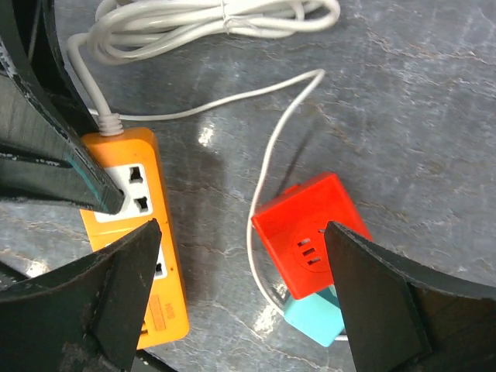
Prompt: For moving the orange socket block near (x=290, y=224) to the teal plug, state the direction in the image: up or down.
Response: Down

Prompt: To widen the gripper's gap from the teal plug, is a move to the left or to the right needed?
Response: Left

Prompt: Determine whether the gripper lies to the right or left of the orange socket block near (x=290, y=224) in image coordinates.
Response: Left

